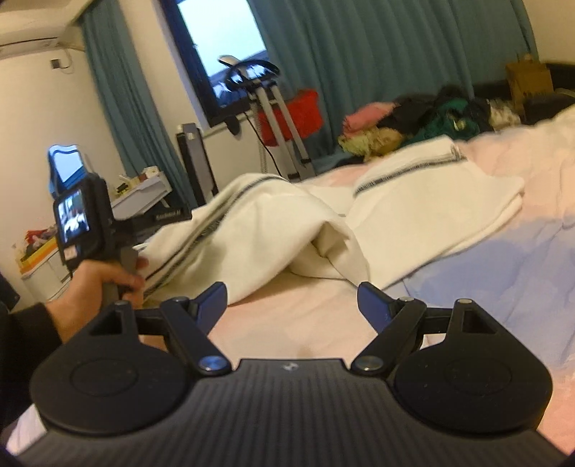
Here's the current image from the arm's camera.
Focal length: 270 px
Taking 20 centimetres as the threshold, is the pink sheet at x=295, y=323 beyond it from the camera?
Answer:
Yes
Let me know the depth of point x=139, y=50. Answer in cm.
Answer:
The estimated depth of point x=139, y=50 from the camera is 153.2 centimetres.
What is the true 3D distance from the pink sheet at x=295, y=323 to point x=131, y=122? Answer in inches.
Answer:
The 3D distance between the pink sheet at x=295, y=323 and point x=131, y=122 comes to 86.7 inches.
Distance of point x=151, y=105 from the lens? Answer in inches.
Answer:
Point x=151, y=105 sits 67.2 inches from the camera.
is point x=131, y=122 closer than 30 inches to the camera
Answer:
No
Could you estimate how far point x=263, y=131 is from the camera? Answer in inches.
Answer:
The range from the camera to point x=263, y=131 is 44.9 inches.
